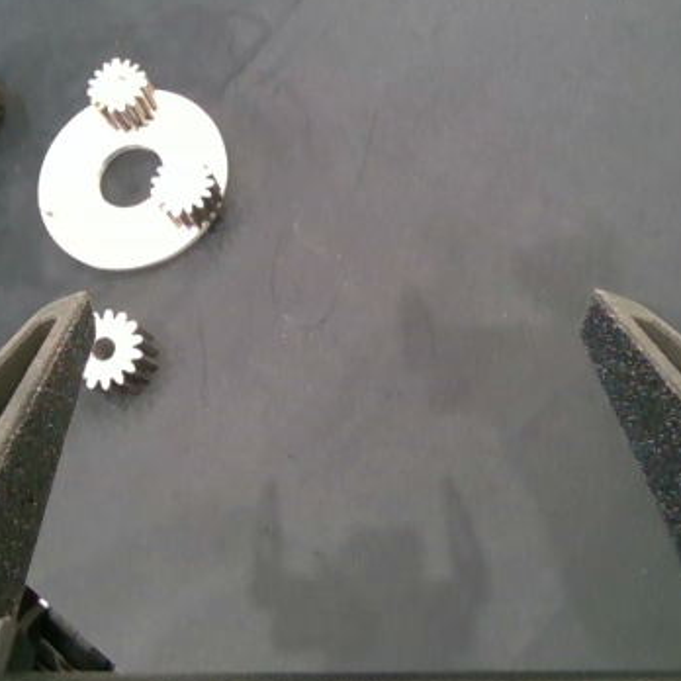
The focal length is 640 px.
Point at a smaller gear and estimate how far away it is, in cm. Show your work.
Position in the image: (122, 363)
Edges: (116, 391), (128, 317)
Apparent span = sqrt((128 - 116)^2 + (391 - 317)^2) = 75 px
Actual span ≈ 4.7 cm
Distance = focal length * actual span / apparent span = 640 * 4.7 / 75 = 40.1 cm
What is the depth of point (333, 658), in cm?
35.9
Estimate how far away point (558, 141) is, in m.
0.417
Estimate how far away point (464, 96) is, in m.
0.435
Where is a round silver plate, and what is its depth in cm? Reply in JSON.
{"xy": [118, 235], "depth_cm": 43.9}
